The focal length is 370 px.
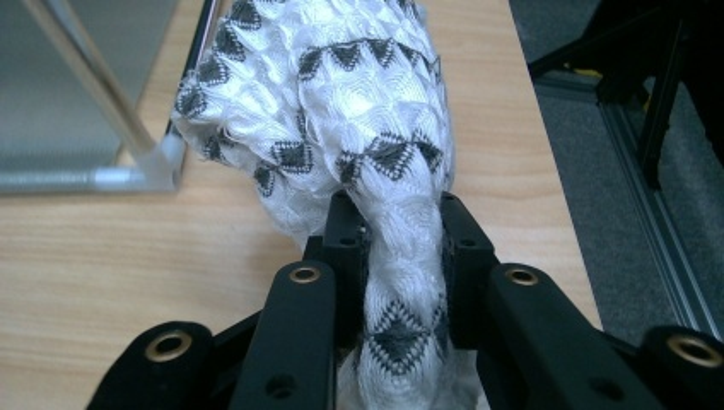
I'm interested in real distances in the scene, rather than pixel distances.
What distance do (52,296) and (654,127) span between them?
127.6 cm

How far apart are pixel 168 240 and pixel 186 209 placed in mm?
16

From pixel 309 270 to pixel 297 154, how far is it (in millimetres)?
33

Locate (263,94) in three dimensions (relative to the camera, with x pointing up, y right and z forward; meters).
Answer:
(0.029, -0.025, 0.097)

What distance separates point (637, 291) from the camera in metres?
0.851

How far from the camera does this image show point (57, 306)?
0.139 meters

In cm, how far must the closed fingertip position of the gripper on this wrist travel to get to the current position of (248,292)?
6.9

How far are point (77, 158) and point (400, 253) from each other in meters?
0.179

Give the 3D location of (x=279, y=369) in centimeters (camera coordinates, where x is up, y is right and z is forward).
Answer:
(-2.3, -1.1, 5.1)

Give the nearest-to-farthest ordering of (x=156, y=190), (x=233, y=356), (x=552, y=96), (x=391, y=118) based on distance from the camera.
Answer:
(x=233, y=356) < (x=391, y=118) < (x=156, y=190) < (x=552, y=96)

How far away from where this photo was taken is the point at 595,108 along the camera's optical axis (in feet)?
3.873

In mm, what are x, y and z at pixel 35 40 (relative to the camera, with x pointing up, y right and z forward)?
(102, -201, 228)

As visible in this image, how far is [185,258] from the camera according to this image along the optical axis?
0.153 metres

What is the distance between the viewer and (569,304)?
0.210 ft

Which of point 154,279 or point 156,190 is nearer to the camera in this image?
point 154,279

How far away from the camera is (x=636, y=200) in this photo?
0.988 meters

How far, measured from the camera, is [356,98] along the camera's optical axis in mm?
89

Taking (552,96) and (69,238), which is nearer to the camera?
(69,238)

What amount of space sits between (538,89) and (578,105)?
5.14 inches

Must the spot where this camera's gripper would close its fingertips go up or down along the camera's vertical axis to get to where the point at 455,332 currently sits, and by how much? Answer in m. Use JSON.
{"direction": "down", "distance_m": 0.021}

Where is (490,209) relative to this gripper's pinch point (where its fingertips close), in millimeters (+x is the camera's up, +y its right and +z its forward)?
(5, 52, 61)

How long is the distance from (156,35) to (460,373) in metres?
0.263

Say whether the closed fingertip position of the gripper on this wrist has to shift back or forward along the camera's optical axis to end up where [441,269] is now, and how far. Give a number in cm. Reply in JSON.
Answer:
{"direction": "back", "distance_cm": 3.0}

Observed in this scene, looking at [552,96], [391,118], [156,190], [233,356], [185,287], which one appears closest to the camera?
[233,356]

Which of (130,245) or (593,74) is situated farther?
(593,74)

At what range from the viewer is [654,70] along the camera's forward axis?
1088 millimetres

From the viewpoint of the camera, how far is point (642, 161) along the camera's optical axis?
3.353 feet
